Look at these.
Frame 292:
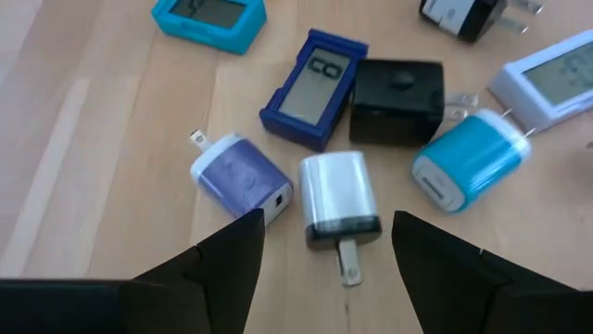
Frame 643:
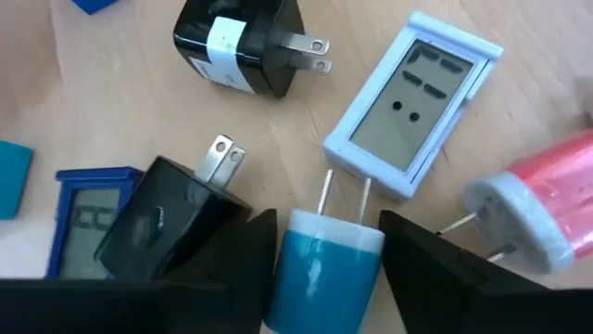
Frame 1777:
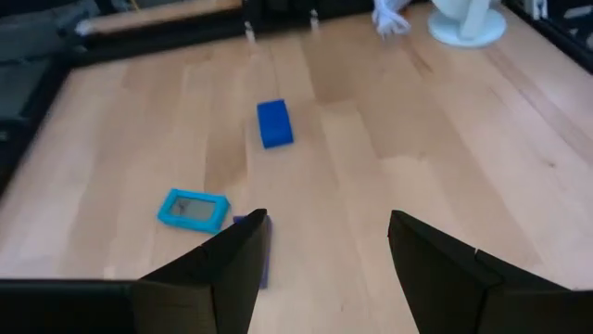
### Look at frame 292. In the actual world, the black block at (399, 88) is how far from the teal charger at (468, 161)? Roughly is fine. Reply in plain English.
In the real scene, the black block at (399, 88) and the teal charger at (468, 161) are separated by 42 mm, point to point.

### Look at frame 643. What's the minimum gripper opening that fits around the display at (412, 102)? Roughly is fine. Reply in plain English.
Measured across, the display at (412, 102) comes to 22 mm.

